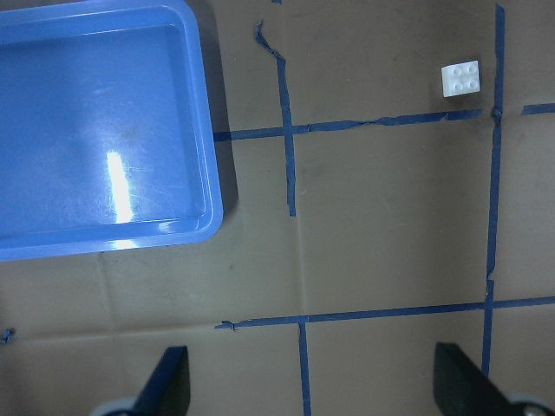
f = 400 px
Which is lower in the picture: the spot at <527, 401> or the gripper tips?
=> the spot at <527, 401>
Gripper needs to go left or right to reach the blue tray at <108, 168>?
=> left
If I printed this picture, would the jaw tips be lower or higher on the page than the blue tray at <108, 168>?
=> lower
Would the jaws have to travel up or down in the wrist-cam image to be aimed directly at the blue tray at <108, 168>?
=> up
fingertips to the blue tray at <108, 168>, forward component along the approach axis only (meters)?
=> 0.32 meters
